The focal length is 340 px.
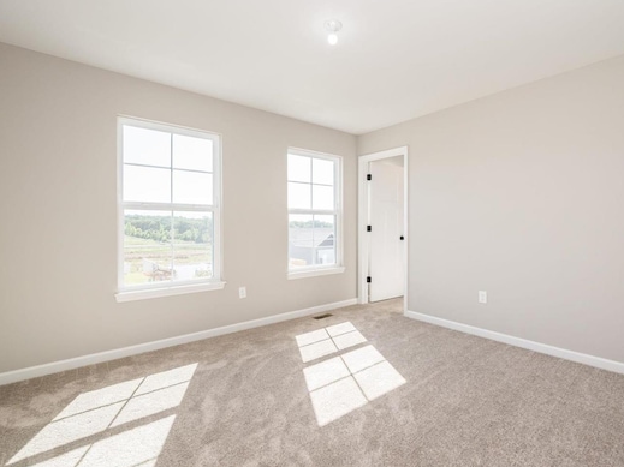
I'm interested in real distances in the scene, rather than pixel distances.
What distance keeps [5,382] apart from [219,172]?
2.40 m

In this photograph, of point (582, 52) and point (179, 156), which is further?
point (179, 156)

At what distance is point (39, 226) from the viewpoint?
2786mm

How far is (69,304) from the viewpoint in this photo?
2.92m

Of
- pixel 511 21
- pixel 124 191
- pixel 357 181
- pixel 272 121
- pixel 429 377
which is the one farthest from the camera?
pixel 357 181

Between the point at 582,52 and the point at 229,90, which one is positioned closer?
the point at 582,52

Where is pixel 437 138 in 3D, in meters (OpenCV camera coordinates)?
(1.49, -1.12, 3.92)

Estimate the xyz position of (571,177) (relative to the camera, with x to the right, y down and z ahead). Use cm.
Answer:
(226, -49, 281)

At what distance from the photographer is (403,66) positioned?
110 inches

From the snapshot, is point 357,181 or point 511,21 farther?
point 357,181

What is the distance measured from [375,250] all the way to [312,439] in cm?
343

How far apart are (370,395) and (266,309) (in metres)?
2.01

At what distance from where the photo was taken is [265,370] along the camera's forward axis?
2798 millimetres

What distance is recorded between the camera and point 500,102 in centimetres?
329

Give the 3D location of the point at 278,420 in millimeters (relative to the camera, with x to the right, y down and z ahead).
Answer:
(-195, 1128, 2078)

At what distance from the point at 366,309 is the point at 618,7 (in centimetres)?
383

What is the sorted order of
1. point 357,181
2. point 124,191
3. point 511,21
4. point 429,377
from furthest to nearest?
point 357,181 → point 124,191 → point 429,377 → point 511,21

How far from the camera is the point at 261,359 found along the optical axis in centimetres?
302

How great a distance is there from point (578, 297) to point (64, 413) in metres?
3.92

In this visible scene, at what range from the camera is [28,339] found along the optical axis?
2.77 m

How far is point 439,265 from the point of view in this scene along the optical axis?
3.94 m

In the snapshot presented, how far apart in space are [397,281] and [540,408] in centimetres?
332

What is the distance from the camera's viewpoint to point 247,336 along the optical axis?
3.63 meters
